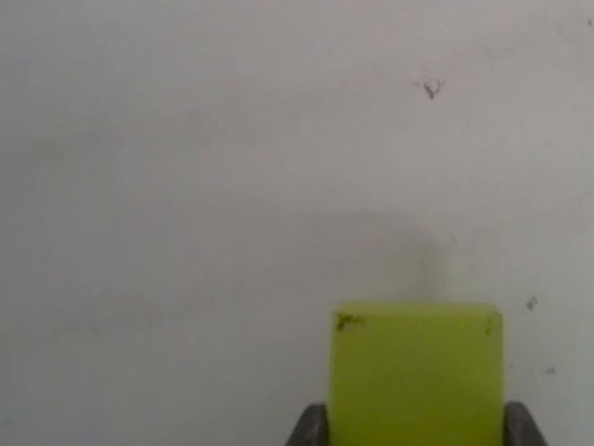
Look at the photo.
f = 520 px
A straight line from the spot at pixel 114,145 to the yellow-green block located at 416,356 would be 9cm long.
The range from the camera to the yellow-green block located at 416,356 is 9cm.
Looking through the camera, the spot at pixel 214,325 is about 13cm away.
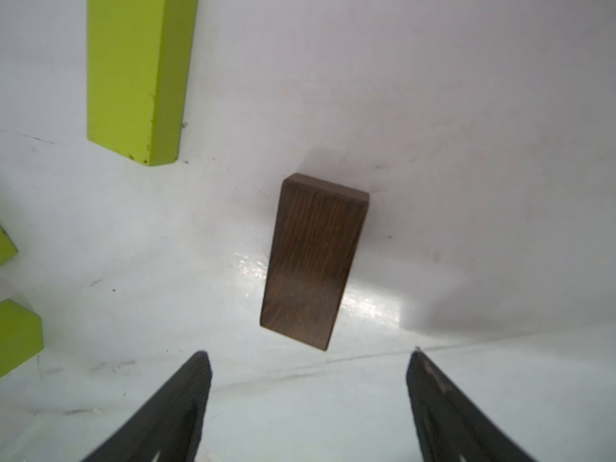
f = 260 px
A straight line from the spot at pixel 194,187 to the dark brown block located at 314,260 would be 6cm long.
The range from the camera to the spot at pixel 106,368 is 17cm.
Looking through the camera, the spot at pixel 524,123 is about 8cm away.
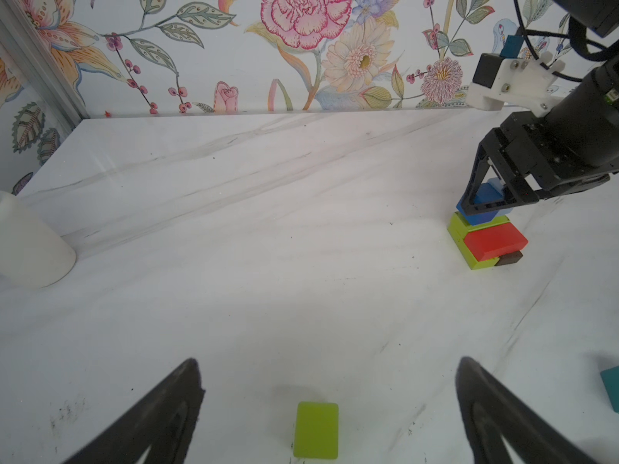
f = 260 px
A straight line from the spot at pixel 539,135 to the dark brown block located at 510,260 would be 14cm long.
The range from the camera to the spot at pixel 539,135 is 20cm.
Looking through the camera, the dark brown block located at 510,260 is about 28cm away.
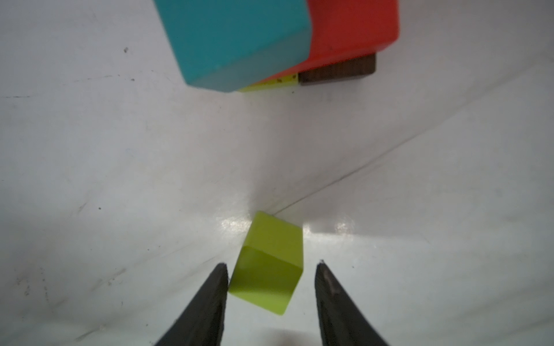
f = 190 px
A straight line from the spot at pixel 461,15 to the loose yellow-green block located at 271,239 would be 12cm long.
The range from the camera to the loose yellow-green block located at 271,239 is 10cm.
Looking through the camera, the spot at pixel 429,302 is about 12cm away.
